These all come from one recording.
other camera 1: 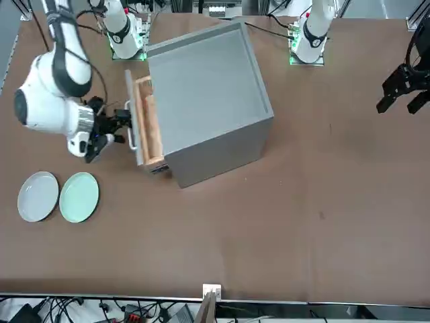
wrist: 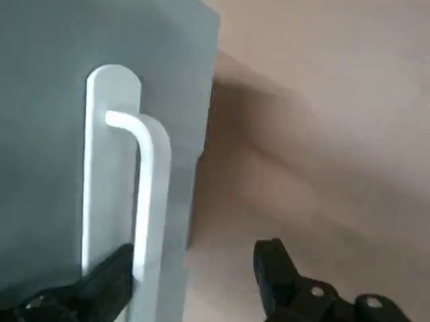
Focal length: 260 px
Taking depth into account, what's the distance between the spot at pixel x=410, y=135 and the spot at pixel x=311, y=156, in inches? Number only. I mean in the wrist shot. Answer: 4.0
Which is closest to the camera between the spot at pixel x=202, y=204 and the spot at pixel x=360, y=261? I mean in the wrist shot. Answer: spot at pixel x=360, y=261
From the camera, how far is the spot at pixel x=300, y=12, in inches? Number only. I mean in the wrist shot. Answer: 12.1
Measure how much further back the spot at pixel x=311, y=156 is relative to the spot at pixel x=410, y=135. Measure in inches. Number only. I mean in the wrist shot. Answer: 2.1
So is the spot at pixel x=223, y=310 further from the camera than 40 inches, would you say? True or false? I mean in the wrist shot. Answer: False.
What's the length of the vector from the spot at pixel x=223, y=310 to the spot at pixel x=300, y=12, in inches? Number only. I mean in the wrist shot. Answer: 17.6
